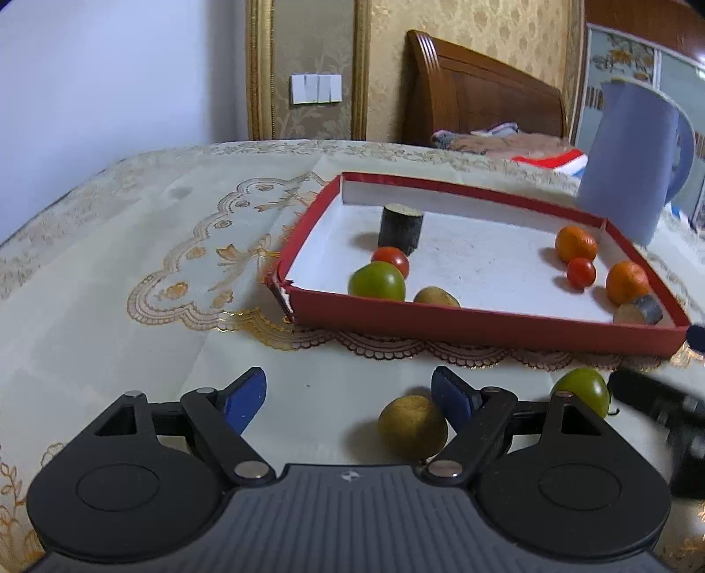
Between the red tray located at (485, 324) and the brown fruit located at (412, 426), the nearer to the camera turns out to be the brown fruit.
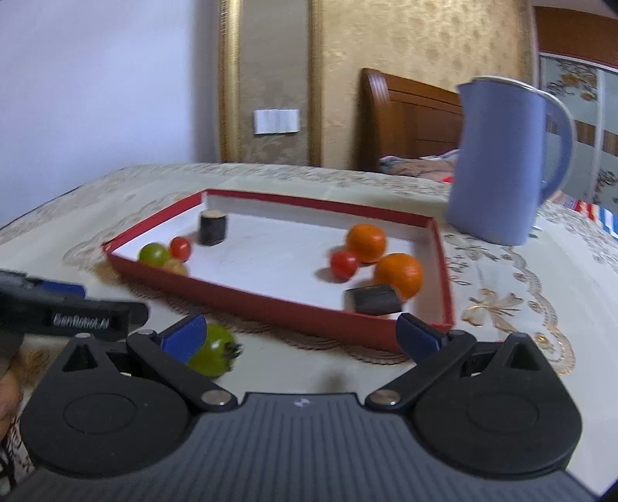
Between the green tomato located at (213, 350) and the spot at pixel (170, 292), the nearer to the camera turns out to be the green tomato located at (213, 350).
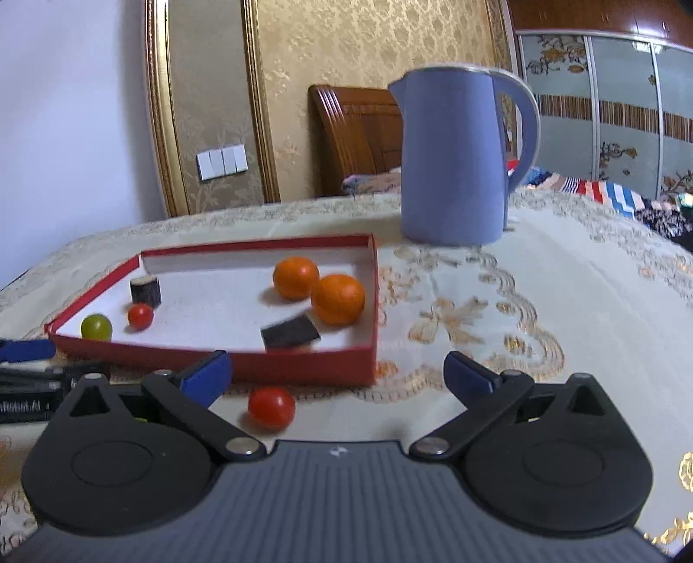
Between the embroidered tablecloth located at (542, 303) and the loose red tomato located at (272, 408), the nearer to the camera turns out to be the loose red tomato.
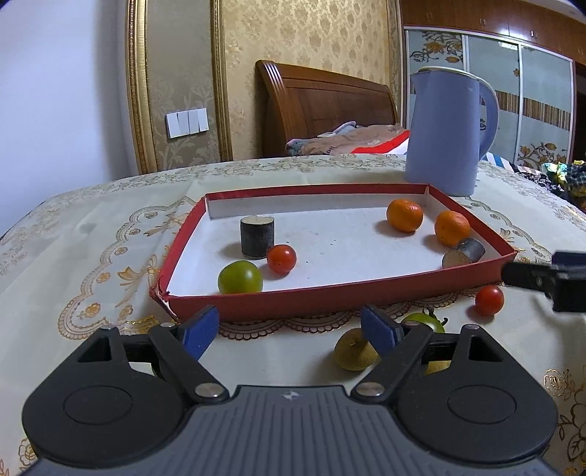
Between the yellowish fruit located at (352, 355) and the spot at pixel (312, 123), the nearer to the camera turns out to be the yellowish fruit located at (352, 355).
